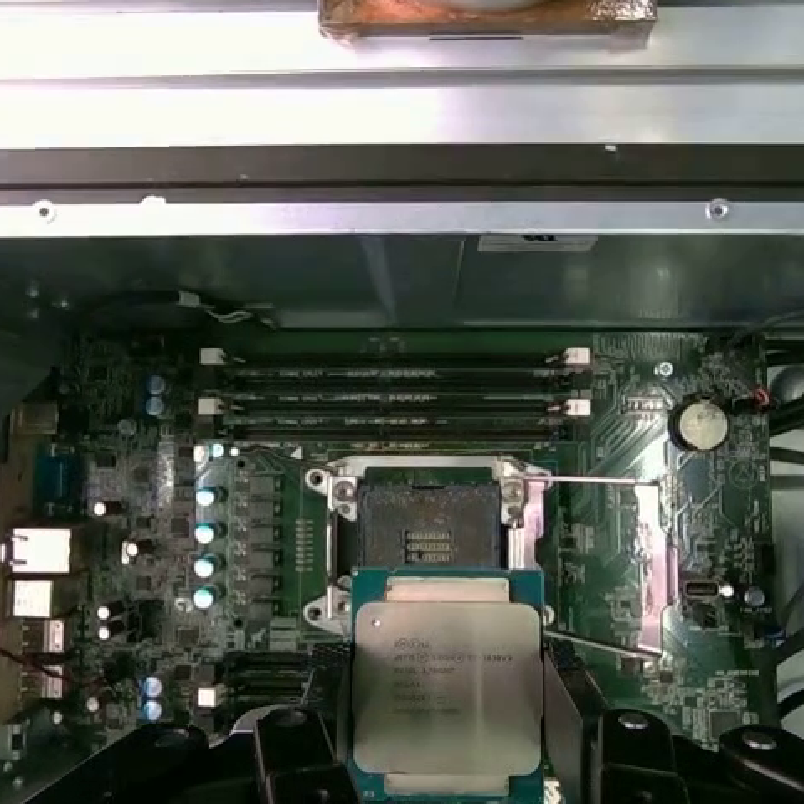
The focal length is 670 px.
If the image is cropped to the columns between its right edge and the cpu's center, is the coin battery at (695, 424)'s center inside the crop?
yes
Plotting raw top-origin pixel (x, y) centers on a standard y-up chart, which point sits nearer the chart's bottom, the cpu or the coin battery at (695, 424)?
the coin battery
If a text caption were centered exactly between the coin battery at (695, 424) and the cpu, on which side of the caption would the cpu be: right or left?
left
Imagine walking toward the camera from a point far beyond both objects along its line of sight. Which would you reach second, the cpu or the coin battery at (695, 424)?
the cpu
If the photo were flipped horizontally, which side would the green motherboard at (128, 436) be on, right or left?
right
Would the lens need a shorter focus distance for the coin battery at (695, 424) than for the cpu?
no
